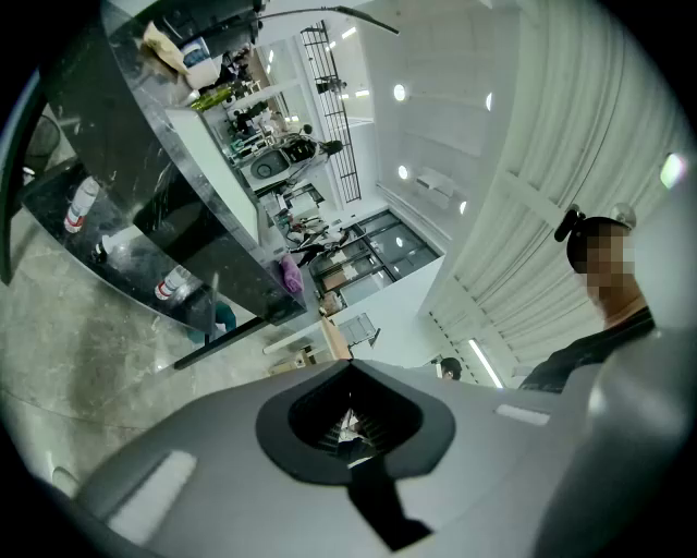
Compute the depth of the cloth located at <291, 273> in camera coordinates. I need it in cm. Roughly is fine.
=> approx. 55 cm
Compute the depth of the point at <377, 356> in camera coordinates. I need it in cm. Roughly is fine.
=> approx. 390 cm
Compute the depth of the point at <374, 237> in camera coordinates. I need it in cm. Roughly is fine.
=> approx. 606 cm
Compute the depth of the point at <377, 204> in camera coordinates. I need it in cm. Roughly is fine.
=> approx. 650 cm
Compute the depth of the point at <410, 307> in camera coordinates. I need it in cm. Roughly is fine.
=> approx. 428 cm
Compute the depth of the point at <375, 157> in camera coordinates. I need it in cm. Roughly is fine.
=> approx. 550 cm
